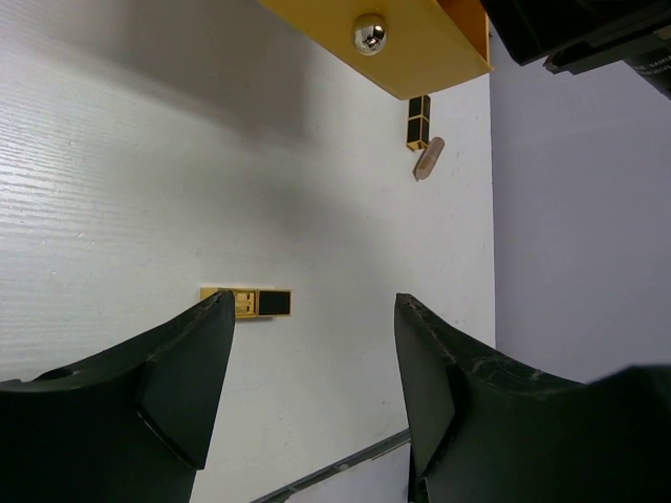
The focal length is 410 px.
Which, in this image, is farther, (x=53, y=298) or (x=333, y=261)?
(x=333, y=261)

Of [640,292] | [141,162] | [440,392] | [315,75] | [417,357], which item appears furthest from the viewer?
[640,292]

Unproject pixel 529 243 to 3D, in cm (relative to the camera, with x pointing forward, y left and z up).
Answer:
(80.1, -39.6, 2.3)

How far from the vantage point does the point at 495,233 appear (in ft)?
2.77

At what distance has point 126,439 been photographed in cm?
7.1

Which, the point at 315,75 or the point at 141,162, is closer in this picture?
the point at 141,162

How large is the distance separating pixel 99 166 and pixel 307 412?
0.901ft

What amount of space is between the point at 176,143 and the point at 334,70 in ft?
0.72

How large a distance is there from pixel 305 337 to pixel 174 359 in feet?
1.00

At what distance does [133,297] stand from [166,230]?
5.1 centimetres

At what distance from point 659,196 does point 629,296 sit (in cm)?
17.3

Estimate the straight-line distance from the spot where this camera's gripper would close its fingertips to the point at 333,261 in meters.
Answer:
0.28

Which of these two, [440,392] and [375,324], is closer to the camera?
[440,392]

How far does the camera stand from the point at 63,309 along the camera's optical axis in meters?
0.24

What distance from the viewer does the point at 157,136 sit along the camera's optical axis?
0.29 metres

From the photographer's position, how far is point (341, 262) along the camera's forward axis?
17.20 inches

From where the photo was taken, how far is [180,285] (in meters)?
0.30

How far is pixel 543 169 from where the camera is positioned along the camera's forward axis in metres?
0.80

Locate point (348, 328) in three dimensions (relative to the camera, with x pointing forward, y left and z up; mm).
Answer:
(442, -22, -78)

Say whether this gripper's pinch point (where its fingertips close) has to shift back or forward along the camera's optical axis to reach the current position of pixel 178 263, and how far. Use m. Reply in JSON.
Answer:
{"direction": "forward", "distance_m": 0.147}

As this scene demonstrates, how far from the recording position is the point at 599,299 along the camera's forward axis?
28.46 inches

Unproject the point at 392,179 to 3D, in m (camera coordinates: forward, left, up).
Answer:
(0.523, -0.082, 0.096)

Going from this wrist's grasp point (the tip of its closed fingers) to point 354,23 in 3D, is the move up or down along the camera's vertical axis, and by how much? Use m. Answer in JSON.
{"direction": "up", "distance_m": 0.156}

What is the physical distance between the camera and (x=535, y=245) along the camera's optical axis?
0.80 metres

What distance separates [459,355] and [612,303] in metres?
0.78

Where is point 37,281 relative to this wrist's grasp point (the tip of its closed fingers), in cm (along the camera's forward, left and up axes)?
(8.0, 15.9, 0.2)

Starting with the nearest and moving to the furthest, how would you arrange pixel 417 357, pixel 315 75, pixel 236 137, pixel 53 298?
1. pixel 417 357
2. pixel 53 298
3. pixel 236 137
4. pixel 315 75
